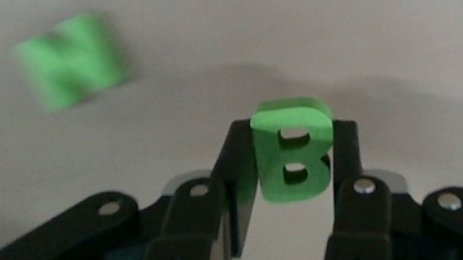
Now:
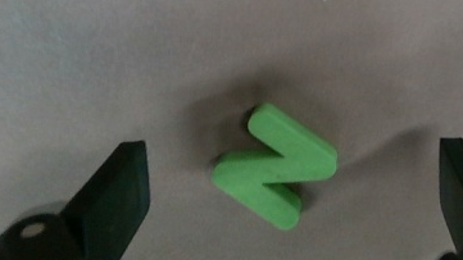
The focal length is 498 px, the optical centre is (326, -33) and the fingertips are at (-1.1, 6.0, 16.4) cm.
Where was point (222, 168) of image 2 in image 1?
[23, 44]
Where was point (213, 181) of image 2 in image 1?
[11, 51]
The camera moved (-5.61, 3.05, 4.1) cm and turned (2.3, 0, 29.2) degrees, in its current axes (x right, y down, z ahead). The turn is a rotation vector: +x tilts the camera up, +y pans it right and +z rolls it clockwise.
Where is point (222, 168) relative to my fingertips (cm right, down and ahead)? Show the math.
Same point in image 1: (23, 44)
Lens distortion: small
Without the rotation = (23, 44) rotated by (-2.3, 0, -29.2) degrees = (101, 204)
Disparity in x = 101 - 222 = -121 px
Pixels from centre = 101 - 326 = -225 px
Depth = (focal length · move right - pixels from centre · move ahead) / disparity = (498 · (-5.61) - (-225) · 4.1) / (-121) = (-2793.78 - (-922.5)) / (-121) = -1871.28 / (-121) = 15.5 cm
Right of the camera = (x - centre x) · depth / focal length = (222 - 326) · 15.5 / 498 = -3.2 cm
Down from the camera = (y - centre y) · depth / focal length = (168 - (-33)) · 15.5 / 498 = 6.3 cm
From the fingertips = (right, down, depth) - fingertips = (-3.2, 6.3, 15.5) - (-1.1, 6.0, 16.4) = (-2.1, 0.3, -0.9) cm
Is that point where the fingertips would close? maybe
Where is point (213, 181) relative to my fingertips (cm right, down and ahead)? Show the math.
Same point in image 1: (11, 51)
Lens distortion: small
Without the rotation = (11, 51) rotated by (-2.3, 0, -29.2) degrees = (94, 216)
Disparity in x = 94 - 213 = -119 px
Pixels from centre = 94 - 326 = -232 px
Depth = (focal length · move right - pixels from centre · move ahead) / disparity = (498 · (-5.61) - (-232) · 4.1) / (-119) = (-2793.78 - (-951.2)) / (-119) = -1842.58 / (-119) = 15.5 cm
Right of the camera = (x - centre x) · depth / focal length = (213 - 326) · 15.5 / 498 = -3.5 cm
Down from the camera = (y - centre y) · depth / focal length = (181 - (-33)) · 15.5 / 498 = 6.7 cm
From the fingertips = (right, down, depth) - fingertips = (-3.5, 6.7, 15.5) - (-1.1, 6.0, 16.4) = (-2.4, 0.7, -0.9) cm
Is that point where the fingertips would close? maybe
